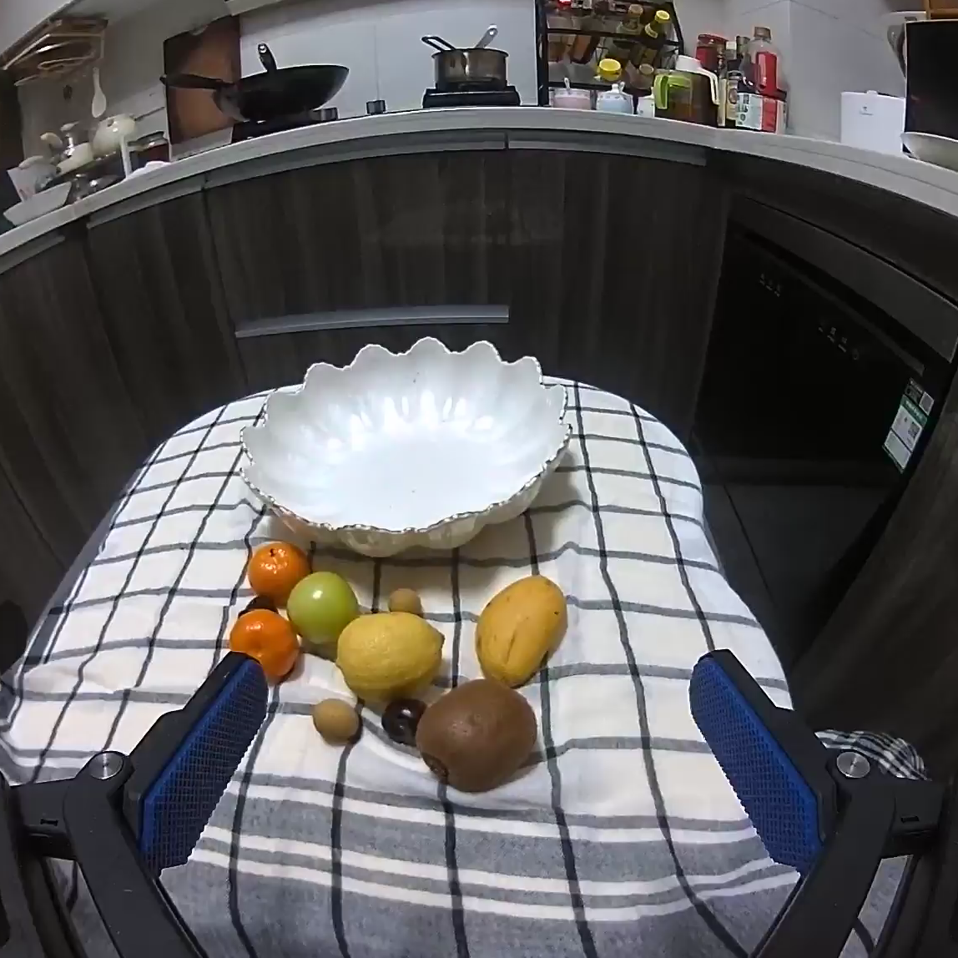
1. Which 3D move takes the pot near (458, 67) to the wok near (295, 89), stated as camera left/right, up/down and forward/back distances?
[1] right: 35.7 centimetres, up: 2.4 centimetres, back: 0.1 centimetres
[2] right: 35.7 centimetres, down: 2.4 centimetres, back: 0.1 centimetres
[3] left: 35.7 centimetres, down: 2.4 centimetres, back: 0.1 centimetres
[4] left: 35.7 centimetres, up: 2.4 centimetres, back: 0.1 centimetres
[3]
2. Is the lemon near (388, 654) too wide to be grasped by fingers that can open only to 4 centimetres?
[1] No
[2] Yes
[2]
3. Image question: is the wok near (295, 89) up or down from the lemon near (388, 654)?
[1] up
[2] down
[1]
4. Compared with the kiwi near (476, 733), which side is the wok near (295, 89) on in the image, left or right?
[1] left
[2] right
[1]
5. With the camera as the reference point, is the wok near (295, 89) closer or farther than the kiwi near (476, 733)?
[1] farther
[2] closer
[1]
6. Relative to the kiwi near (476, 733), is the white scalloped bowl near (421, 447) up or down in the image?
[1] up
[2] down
[1]
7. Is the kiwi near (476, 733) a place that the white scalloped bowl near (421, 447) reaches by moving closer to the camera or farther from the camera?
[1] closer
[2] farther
[1]
